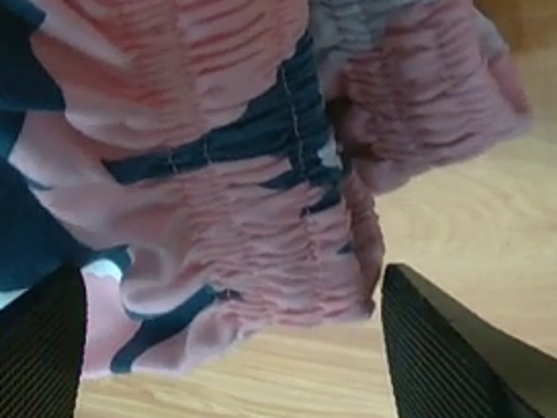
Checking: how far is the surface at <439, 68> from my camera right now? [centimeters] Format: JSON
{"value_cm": 12.4}
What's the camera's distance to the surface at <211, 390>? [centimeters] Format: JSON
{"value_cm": 28.8}
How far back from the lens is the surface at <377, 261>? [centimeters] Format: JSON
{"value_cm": 13.7}
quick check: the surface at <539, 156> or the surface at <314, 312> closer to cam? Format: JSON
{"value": "surface at <314, 312>"}
